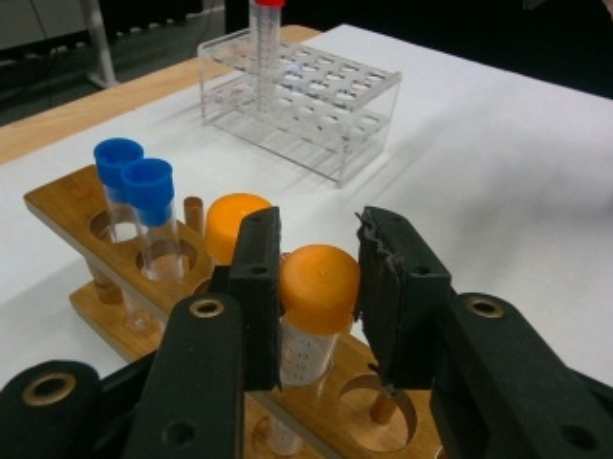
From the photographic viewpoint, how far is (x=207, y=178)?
1.096 feet

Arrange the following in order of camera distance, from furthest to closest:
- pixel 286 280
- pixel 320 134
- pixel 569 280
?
pixel 320 134 > pixel 569 280 > pixel 286 280

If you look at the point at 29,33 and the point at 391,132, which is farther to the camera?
the point at 29,33

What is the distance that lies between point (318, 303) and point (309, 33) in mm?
664

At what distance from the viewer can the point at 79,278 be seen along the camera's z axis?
24.7 centimetres

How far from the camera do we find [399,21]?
1.04m

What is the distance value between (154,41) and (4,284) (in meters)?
2.34

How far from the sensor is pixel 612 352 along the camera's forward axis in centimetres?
24.8

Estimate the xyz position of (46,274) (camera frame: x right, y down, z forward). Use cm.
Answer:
(-16.1, 2.8, 24.7)

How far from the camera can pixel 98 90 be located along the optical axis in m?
1.73

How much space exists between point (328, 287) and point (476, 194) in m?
0.29

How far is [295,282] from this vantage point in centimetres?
9.2

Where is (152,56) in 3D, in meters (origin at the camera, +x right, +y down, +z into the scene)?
(-0.784, -0.881, 2.061)

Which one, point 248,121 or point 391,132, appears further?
point 391,132

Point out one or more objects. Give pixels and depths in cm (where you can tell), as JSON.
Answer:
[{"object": "red-capped tube", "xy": [267, 39], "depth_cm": 31.4}, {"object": "white sheet", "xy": [529, 192], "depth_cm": 36.1}, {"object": "clear plastic rack", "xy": [307, 100]}]

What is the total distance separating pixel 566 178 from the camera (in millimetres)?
380

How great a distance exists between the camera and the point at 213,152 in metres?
0.36

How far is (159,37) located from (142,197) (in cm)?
251.3
